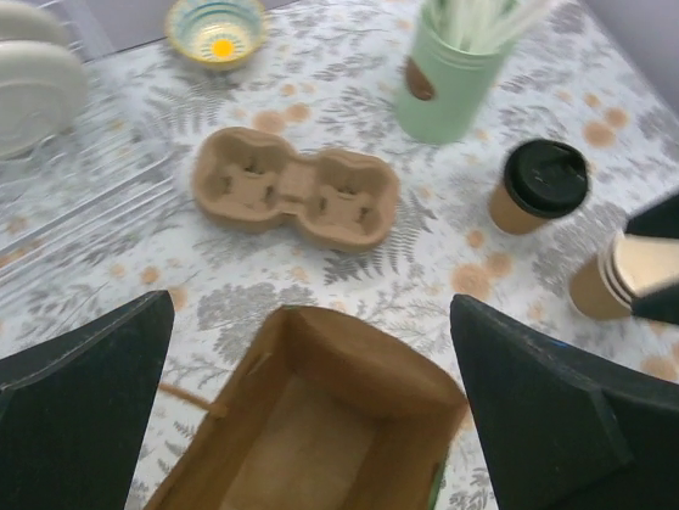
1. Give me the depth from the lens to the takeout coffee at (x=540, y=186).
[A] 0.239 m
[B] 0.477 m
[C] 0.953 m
B
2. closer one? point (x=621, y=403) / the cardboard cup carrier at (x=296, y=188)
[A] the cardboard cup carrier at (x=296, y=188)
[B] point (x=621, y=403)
B
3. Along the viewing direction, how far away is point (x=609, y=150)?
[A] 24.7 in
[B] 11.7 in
A
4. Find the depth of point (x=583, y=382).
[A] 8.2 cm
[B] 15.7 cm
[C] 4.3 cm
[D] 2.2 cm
A
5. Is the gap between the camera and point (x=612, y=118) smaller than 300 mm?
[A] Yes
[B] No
B
